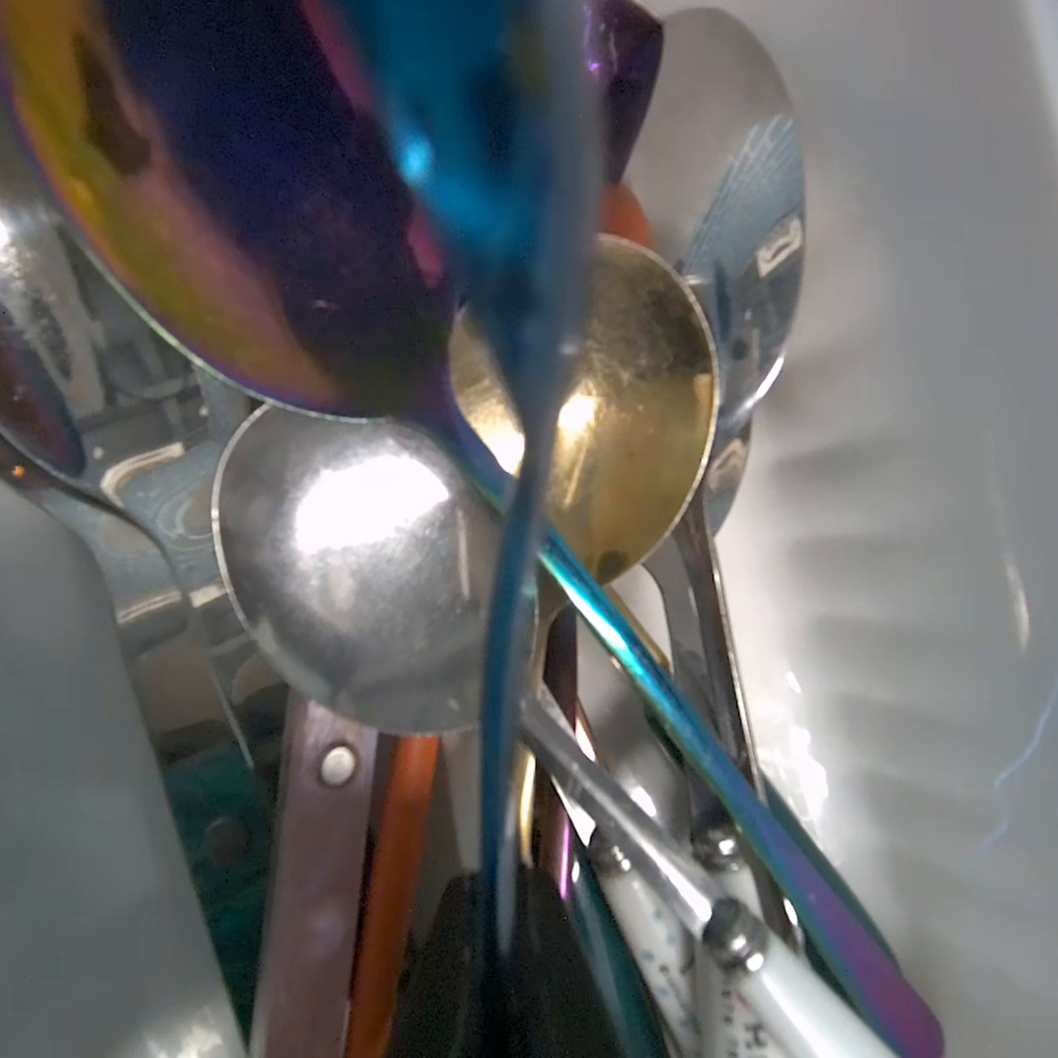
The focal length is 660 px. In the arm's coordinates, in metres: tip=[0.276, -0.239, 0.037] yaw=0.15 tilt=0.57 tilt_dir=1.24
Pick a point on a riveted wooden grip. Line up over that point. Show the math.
Riveted wooden grip: pixel (333, 797)
Going straight down, the gripper lands at: (460, 809)
Offset right in the picture ≈ -0.023 m
Offset up in the picture ≈ 0.014 m
Picture right, in the arm's axes = (cos(yaw), sin(yaw)) = (cos(0.15), sin(0.15)) = (0.989, 0.149)
Picture up, in the arm's axes = (-sin(yaw), cos(yaw)) = (-0.149, 0.989)
Move = offset right × picture right + offset up × picture up = -0.023 × (0.989, 0.149) + 0.014 × (-0.149, 0.989) = (-0.025, 0.010) m
New position = tip + move = (0.276, -0.239) + (-0.025, 0.010) = (0.251, -0.229) m
Length of the move = √((-0.025)² + 0.010²) = 0.027 m
Lined up already (within 0.02 m)? 0.027 ≥ 0.02, so no
